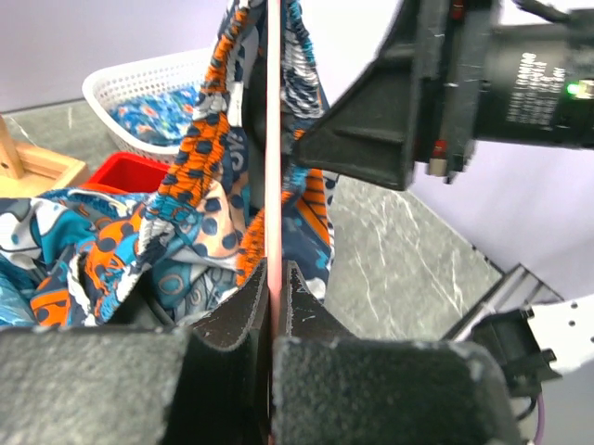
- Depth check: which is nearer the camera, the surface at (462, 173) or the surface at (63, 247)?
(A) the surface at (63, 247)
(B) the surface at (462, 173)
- A
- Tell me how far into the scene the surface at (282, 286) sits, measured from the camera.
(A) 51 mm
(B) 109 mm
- B
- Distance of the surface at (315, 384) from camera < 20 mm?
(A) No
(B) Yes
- A
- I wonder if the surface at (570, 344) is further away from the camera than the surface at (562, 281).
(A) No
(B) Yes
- A
